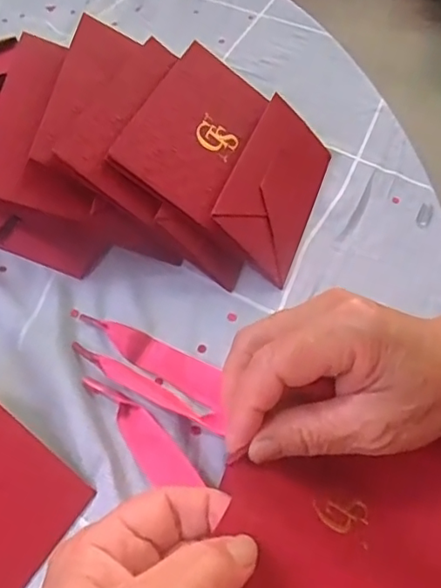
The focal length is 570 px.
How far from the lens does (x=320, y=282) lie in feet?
1.231

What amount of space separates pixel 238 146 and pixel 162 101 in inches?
2.42

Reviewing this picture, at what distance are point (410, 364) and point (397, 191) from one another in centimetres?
22.0

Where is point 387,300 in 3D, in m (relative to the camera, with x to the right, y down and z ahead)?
(0.110, 0.004, 0.376)

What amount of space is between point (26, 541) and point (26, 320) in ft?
0.392

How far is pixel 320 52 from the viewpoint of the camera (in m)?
0.555

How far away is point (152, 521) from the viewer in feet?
0.763

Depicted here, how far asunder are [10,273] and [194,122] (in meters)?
0.158

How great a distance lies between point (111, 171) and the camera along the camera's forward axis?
0.332 m

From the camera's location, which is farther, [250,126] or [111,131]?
[250,126]

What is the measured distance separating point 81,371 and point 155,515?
4.47 inches

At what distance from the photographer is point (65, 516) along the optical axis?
28.3cm

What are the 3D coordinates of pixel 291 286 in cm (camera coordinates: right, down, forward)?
(4.6, -0.6, 37.1)

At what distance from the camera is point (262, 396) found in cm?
24.9

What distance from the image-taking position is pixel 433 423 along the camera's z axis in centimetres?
25.5

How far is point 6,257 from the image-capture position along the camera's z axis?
380 millimetres

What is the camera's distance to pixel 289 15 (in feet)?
1.947

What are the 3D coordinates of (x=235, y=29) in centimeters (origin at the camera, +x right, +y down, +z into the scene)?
(1.6, -27.7, 56.5)

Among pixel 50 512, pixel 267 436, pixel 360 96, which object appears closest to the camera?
pixel 267 436

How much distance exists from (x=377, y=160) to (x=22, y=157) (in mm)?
271

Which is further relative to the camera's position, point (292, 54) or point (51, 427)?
point (292, 54)

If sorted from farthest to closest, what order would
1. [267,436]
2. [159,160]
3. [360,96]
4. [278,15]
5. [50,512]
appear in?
[278,15] > [360,96] > [159,160] > [50,512] > [267,436]

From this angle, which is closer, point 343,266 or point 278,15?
point 343,266
